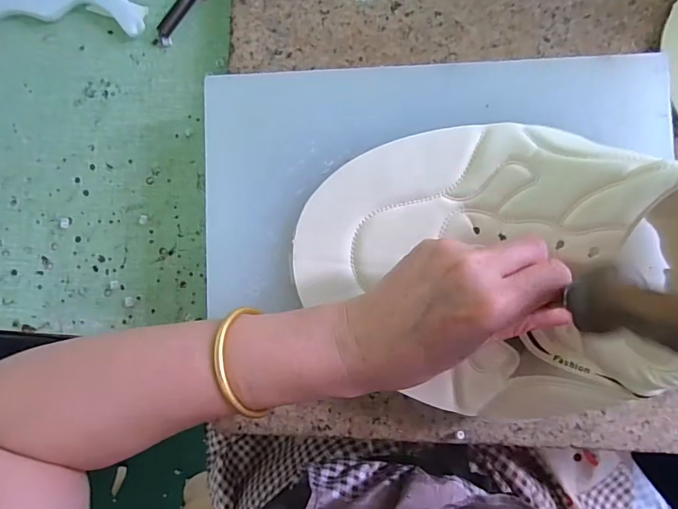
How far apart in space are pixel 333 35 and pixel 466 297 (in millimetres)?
227

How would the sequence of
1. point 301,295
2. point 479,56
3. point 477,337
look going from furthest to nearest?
point 479,56
point 301,295
point 477,337

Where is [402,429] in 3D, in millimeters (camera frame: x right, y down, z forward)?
(43, 120, 291)

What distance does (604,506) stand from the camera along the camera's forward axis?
389mm

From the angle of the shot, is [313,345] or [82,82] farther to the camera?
[82,82]

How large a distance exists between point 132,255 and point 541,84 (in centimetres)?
30.8

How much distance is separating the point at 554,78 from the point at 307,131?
6.32 inches

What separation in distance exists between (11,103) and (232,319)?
0.271 m

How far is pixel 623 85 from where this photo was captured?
0.288m

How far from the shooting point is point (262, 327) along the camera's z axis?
22.8 centimetres

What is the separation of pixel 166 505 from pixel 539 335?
40.20 inches

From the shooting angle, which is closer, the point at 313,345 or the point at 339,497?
the point at 313,345

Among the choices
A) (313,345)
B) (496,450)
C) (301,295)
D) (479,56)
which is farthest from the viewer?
(496,450)

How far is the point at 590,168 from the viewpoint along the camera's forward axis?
24.3cm

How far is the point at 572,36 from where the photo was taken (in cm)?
32.0

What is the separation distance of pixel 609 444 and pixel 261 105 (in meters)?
0.321

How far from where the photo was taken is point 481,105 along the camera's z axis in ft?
0.956

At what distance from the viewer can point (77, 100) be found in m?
0.344

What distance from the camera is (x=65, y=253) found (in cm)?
33.0

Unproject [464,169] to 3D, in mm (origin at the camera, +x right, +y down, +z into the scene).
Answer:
(77, -51, 275)

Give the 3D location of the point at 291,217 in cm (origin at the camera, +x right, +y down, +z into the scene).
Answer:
(-3.1, -2.3, 28.2)

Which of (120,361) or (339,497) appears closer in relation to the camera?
(120,361)

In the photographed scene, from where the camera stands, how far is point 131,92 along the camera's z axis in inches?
13.64
